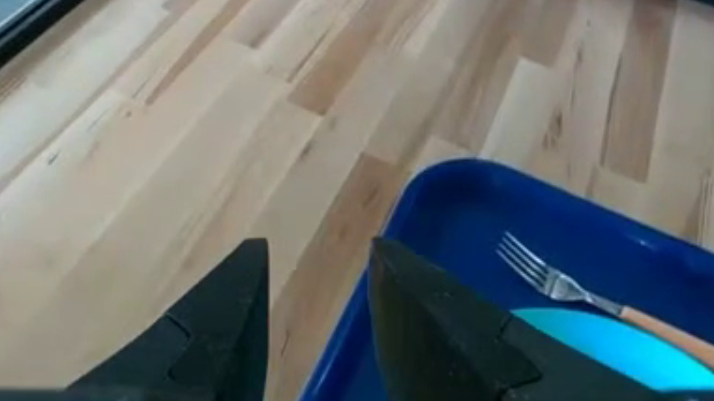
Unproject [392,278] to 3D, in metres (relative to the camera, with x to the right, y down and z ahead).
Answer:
(0.005, 0.011, 0.093)

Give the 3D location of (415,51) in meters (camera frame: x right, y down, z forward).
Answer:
(0.055, -0.147, 0.602)

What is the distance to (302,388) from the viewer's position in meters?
0.40

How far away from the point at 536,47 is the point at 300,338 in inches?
15.64

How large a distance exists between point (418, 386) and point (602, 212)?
1.468 feet

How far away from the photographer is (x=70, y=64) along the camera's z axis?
51.7 centimetres

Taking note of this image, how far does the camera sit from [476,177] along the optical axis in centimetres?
50.6

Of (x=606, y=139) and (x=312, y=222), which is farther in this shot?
(x=606, y=139)

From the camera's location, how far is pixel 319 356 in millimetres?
409

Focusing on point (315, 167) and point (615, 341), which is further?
point (315, 167)

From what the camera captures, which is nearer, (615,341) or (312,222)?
(615,341)

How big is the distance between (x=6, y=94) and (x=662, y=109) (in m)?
0.60

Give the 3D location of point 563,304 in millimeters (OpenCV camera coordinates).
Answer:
(146, 74, 467)

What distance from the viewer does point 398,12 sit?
0.64 meters

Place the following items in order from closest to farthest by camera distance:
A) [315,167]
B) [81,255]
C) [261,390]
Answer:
[261,390] → [81,255] → [315,167]

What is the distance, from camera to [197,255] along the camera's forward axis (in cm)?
43.5

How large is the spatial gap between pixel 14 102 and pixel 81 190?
11.6cm

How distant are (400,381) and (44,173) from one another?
43.8 cm

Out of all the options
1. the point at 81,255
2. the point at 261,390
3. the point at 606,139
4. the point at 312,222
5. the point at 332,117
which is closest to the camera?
the point at 261,390

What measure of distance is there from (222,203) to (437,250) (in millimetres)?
168

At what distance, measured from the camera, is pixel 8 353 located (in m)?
0.37

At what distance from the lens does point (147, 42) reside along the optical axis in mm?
550

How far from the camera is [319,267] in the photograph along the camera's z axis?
448mm
